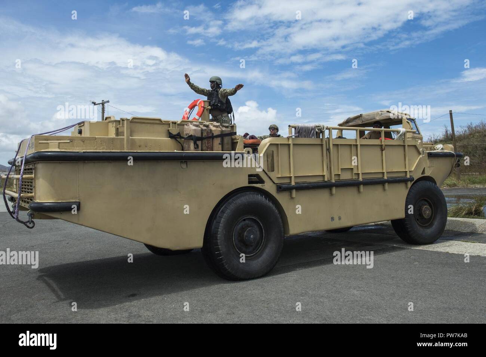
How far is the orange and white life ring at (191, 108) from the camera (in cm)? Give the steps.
Opposite edges: (181, 119), (203, 101)
Real size ~ 38.7 cm
Size in the image = sqrt((203 - 181)**2 + (119 - 101)**2) = 28 px
Focal length ~ 410 px
Depth = focal length * real size / size in the image = 410 * 38.7 / 28 = 566.7 cm
